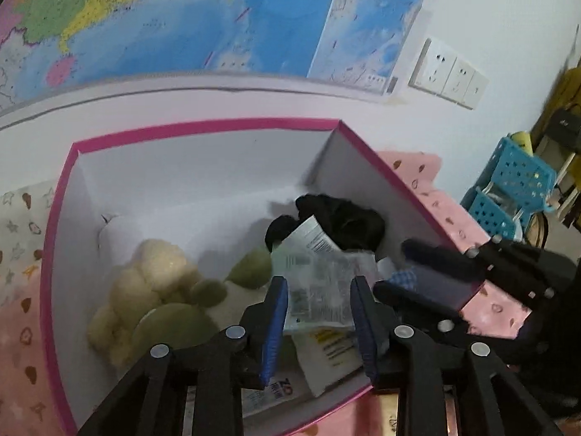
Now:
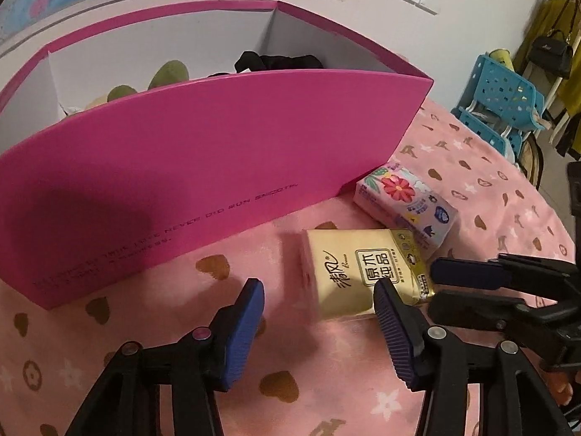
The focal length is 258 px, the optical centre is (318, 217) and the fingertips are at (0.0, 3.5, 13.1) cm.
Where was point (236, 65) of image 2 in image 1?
[298, 202]
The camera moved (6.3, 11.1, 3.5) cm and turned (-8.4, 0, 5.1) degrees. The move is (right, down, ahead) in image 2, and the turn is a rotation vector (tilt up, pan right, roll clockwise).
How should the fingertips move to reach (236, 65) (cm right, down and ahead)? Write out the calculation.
Same point in image 1: (298, 202)
Lens distortion: too large to triangulate
Depth by eye ≈ 22.6 cm
Right of the camera ≈ -8.7 cm
Down from the camera ≈ -16.0 cm
From the fingertips = (right, down, depth) − fingertips = (-8.7, -16.0, 22.6) − (0.0, 3.5, 13.1) = (-8.7, -19.5, 9.5) cm
Would the fingertips close on that exact spot? no
